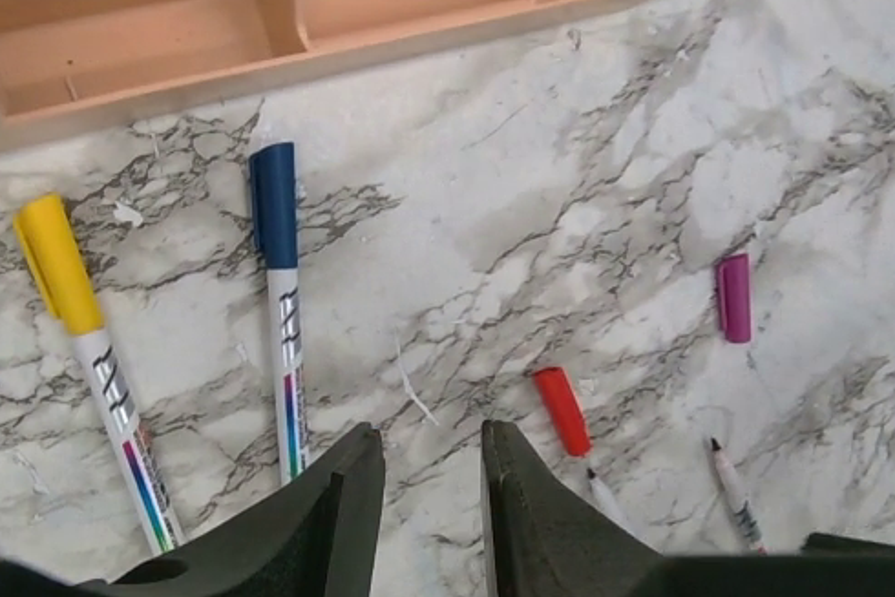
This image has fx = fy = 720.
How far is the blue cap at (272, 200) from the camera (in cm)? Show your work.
Physical span: about 4.0 cm
Endpoints: (271, 147), (274, 269)
Span in the image = sqrt((274 - 271)^2 + (269 - 147)^2) = 122 px
Distance from the camera = focal length * physical span / span in the image = 720 * 4.0 / 122 = 23.6 cm
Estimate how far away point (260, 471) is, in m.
0.254
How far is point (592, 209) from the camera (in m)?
0.304
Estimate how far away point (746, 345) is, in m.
0.353
